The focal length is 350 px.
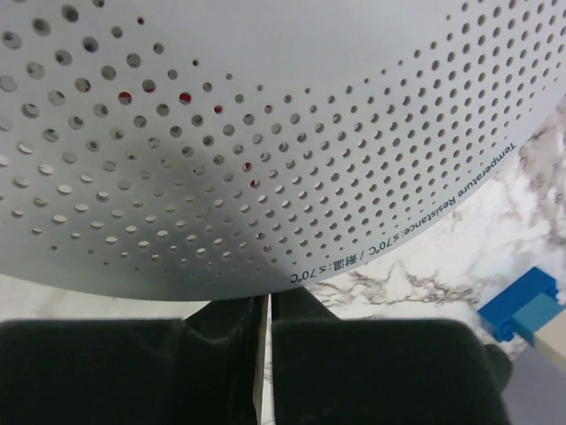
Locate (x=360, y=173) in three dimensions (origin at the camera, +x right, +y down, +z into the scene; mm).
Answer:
(17, -9, 80)

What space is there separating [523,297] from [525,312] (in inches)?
0.53

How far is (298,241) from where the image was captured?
8.6 cm

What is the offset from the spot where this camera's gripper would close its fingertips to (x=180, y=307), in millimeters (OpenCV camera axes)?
(-45, 26, 21)

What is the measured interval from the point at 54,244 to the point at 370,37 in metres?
0.07

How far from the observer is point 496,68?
0.07 meters

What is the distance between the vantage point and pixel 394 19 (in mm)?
65

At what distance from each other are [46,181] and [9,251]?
0.02 metres

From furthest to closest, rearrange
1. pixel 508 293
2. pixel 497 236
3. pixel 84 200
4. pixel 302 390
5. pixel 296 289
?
pixel 508 293
pixel 497 236
pixel 296 289
pixel 84 200
pixel 302 390

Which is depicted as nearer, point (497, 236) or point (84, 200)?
point (84, 200)

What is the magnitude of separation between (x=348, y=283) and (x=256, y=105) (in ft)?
0.55

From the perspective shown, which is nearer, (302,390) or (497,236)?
(302,390)

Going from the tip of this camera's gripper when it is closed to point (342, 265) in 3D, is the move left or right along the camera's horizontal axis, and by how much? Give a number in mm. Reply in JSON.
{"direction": "right", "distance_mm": 22}

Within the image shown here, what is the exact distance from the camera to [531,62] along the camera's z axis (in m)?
0.07

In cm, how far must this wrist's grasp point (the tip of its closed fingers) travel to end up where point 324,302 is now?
7.7

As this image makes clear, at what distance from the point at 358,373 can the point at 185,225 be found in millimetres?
50

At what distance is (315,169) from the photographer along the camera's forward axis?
3.04 inches

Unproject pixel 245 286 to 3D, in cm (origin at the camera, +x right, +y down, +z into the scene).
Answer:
(-1.0, 1.9, 9.0)

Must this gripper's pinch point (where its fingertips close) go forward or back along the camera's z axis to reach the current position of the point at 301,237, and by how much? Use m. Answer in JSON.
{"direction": "back", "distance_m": 0.063}

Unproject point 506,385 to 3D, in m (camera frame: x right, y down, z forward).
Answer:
(0.234, 0.181, 0.364)

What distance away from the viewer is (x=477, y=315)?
0.30 m

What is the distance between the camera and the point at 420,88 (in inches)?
2.86

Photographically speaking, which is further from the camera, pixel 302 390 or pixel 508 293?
pixel 508 293

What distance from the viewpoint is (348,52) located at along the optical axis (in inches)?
2.54

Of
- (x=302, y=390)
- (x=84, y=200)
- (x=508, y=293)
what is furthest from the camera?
(x=508, y=293)

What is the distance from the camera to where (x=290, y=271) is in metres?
0.09

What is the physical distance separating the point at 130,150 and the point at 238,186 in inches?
0.85
